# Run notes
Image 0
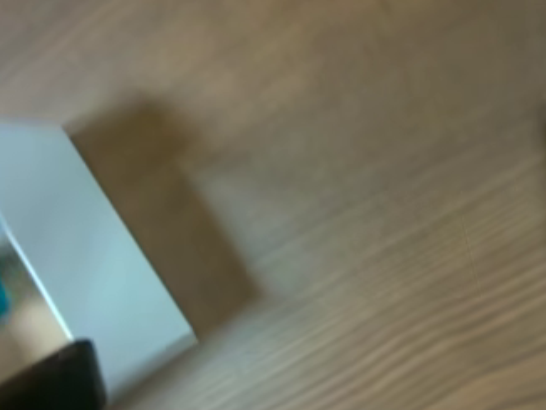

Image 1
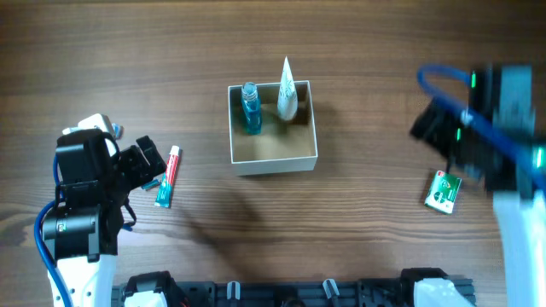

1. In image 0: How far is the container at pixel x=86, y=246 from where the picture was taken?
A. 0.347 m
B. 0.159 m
A
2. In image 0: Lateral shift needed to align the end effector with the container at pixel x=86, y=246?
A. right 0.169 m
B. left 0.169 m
B
